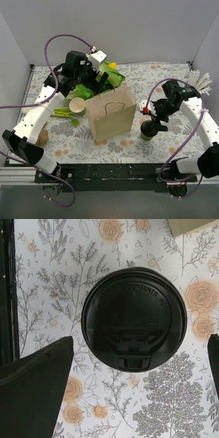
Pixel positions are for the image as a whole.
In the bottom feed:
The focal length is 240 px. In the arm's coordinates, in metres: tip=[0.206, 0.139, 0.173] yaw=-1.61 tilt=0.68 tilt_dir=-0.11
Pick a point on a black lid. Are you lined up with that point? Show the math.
Black lid: pixel (133, 318)
Spot straight below the gripper: (138, 324)
Error right in the picture ≈ -0.003 m
Error up in the picture ≈ 0.005 m
Picture right, in the arm's axes = (cos(yaw), sin(yaw)) = (cos(-1.61), sin(-1.61)) = (-0.039, -0.999)
Picture up, in the arm's axes = (-sin(yaw), cos(yaw)) = (0.999, -0.039)
Move = error right · picture right + error up · picture up = -0.003 · (-0.039, -0.999) + 0.005 · (0.999, -0.039) = (0.005, 0.003) m
New position = tip + move = (0.206, 0.139) + (0.005, 0.003) = (0.211, 0.142) m
Distance to move = √(0.005² + 0.003²) = 0.006 m
Lined up (within 0.02 m)? 0.006 < 0.02, so yes
